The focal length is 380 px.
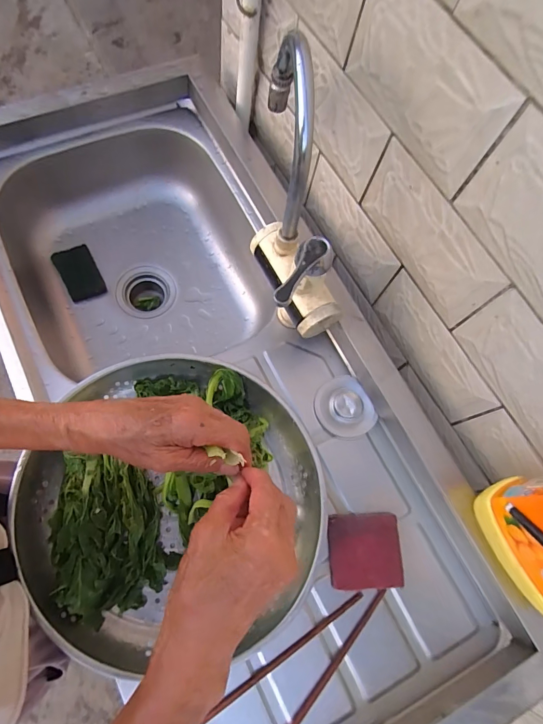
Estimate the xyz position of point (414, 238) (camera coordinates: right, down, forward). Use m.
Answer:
(0.155, -0.134, 0.465)

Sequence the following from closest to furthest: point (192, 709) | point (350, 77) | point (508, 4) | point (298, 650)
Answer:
point (192, 709)
point (508, 4)
point (298, 650)
point (350, 77)

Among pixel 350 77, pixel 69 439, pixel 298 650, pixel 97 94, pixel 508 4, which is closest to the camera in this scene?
pixel 69 439

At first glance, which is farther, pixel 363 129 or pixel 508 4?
pixel 363 129

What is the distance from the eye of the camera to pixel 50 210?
0.680 metres

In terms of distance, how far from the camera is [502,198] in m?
0.368

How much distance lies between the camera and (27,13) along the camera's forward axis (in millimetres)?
1768

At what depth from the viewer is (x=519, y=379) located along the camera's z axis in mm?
431

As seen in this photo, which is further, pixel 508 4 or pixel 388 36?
pixel 388 36

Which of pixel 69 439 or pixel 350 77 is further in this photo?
pixel 350 77

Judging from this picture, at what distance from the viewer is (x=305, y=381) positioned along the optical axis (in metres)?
0.538

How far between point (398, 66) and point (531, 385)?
0.338 meters

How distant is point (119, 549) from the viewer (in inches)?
15.58

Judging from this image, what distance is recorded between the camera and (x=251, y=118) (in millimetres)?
675

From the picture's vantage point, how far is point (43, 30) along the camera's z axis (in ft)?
5.853

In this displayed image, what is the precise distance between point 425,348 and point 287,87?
0.351m

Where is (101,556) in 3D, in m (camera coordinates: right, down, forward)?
(-0.187, 0.213, 0.371)

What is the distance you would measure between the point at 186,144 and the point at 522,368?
2.024ft

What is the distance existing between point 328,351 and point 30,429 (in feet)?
1.328

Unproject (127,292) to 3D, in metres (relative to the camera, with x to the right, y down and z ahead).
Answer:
(-0.279, -0.123, 0.697)

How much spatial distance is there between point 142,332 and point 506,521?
57.6cm

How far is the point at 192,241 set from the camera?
0.752m

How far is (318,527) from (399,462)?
0.489 ft
